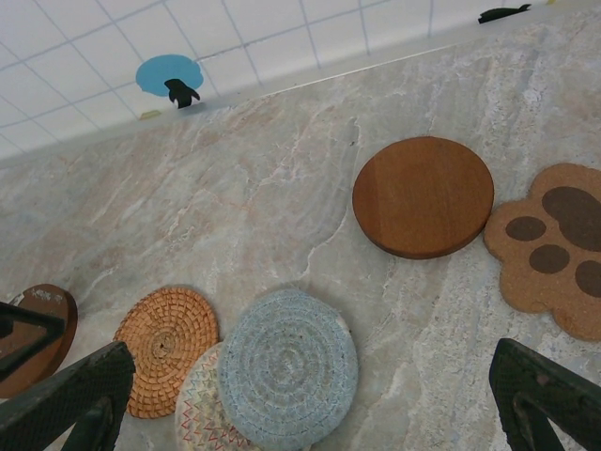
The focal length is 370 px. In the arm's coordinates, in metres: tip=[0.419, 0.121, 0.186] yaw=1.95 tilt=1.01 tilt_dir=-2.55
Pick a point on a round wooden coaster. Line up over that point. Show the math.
Round wooden coaster: at (423, 195)
Where the gripper would land: (396, 406)
Error right in the picture ≈ 0.040 m
Error up in the picture ≈ 0.149 m
Picture right, in the arm's axes = (cos(yaw), sin(yaw)) = (cos(1.95), sin(1.95)) = (-0.370, 0.929)
Picture up, in the arm's axes = (-sin(yaw), cos(yaw)) = (-0.929, -0.370)
Move = error right · picture right + error up · picture up = 0.040 · (-0.370, 0.929) + 0.149 · (-0.929, -0.370) = (-0.153, -0.018) m
Target = tip + move = (0.419, 0.121) + (-0.153, -0.018) = (0.266, 0.103) m
Length of the move = √((-0.153)² + (-0.018)²) = 0.154 m
Lined up before the move (within 0.02 m)? 0.154 ≥ 0.02, so no
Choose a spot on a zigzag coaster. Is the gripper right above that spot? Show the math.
Zigzag coaster: at (209, 415)
Where the gripper would land: (396, 406)
Error right in the picture ≈ -0.132 m
Error up in the picture ≈ -0.005 m
Picture right, in the arm's axes = (cos(yaw), sin(yaw)) = (cos(1.95), sin(1.95)) = (-0.370, 0.929)
Picture up, in the arm's axes = (-sin(yaw), cos(yaw)) = (-0.929, -0.370)
Move = error right · picture right + error up · picture up = -0.132 · (-0.370, 0.929) + (-0.005) · (-0.929, -0.370) = (0.053, -0.121) m
Target = tip + move = (0.419, 0.121) + (0.053, -0.121) = (0.472, 0.000) m
Length of the move = √(0.053² + (-0.121)²) = 0.132 m
Lined up (within 0.02 m)? 0.132 ≥ 0.02, so no
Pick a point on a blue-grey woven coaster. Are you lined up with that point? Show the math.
Blue-grey woven coaster: at (288, 366)
Where the gripper would land: (396, 406)
Error right in the picture ≈ -0.069 m
Error up in the picture ≈ 0.026 m
Picture right, in the arm's axes = (cos(yaw), sin(yaw)) = (cos(1.95), sin(1.95)) = (-0.370, 0.929)
Picture up, in the arm's axes = (-sin(yaw), cos(yaw)) = (-0.929, -0.370)
Move = error right · picture right + error up · picture up = -0.069 · (-0.370, 0.929) + 0.026 · (-0.929, -0.370) = (0.001, -0.074) m
Target = tip + move = (0.419, 0.121) + (0.001, -0.074) = (0.420, 0.047) m
Length of the move = √(0.001² + (-0.074)²) = 0.074 m
Lined up (within 0.02 m)? 0.074 ≥ 0.02, so no
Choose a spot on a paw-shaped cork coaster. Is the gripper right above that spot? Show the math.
Paw-shaped cork coaster: at (553, 246)
Where the gripper would land: (396, 406)
Error right in the picture ≈ 0.118 m
Error up in the picture ≈ 0.095 m
Picture right, in the arm's axes = (cos(yaw), sin(yaw)) = (cos(1.95), sin(1.95)) = (-0.370, 0.929)
Picture up, in the arm's axes = (-sin(yaw), cos(yaw)) = (-0.929, -0.370)
Move = error right · picture right + error up · picture up = 0.118 · (-0.370, 0.929) + 0.095 · (-0.929, -0.370) = (-0.132, 0.074) m
Target = tip + move = (0.419, 0.121) + (-0.132, 0.074) = (0.287, 0.195) m
Length of the move = √((-0.132)² + 0.074²) = 0.151 m
Lined up (within 0.02 m)? 0.151 ≥ 0.02, so no
